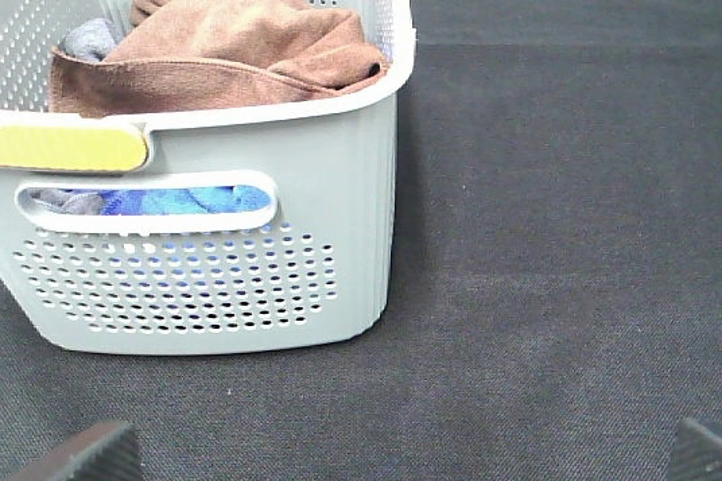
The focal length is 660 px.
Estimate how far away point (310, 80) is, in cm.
45.0
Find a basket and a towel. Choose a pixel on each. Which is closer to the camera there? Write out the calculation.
Basket: pixel (288, 275), depth ≈ 37.2 cm
Towel: pixel (204, 54), depth ≈ 47.5 cm
Compare the depths: 37.2 < 47.5
Answer: basket
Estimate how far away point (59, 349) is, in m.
0.43
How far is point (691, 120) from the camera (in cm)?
61.5
